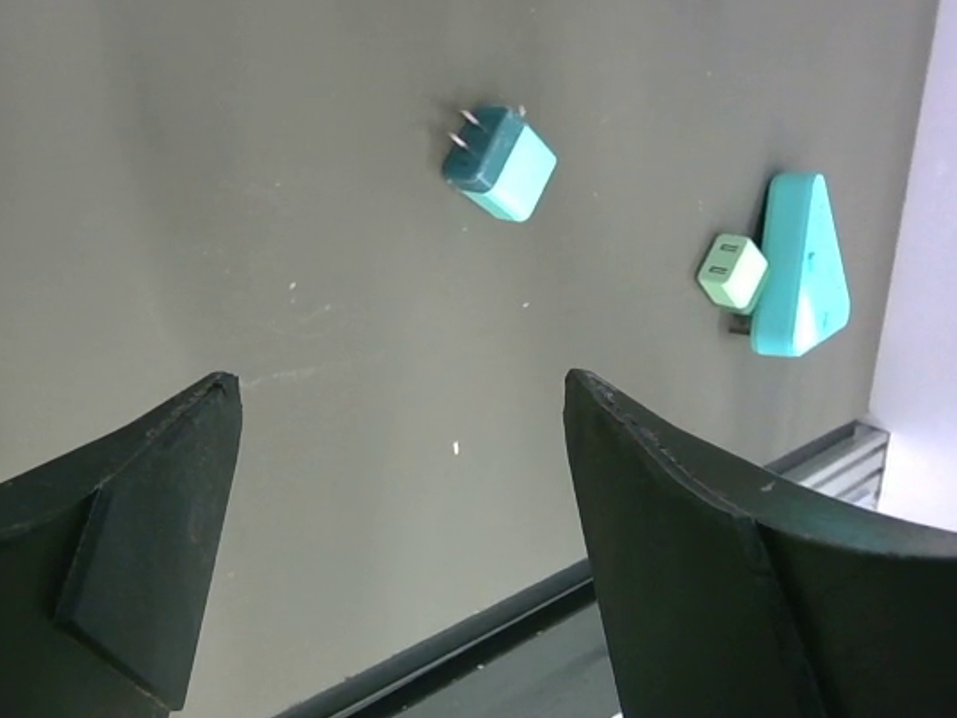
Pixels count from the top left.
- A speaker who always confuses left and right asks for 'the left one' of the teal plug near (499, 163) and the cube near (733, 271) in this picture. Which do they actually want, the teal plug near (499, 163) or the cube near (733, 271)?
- The cube
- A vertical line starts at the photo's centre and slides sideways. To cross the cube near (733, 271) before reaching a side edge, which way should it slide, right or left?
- Right
